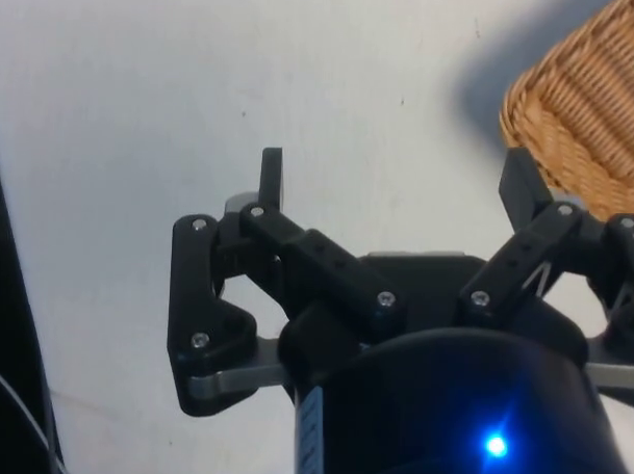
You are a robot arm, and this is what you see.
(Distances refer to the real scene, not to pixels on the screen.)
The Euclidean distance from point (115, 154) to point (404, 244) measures 24.0 centimeters.
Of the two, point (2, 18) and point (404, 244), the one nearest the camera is point (2, 18).
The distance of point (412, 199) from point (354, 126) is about 8.0 centimeters.
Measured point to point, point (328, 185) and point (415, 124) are 8.2 centimeters apart.
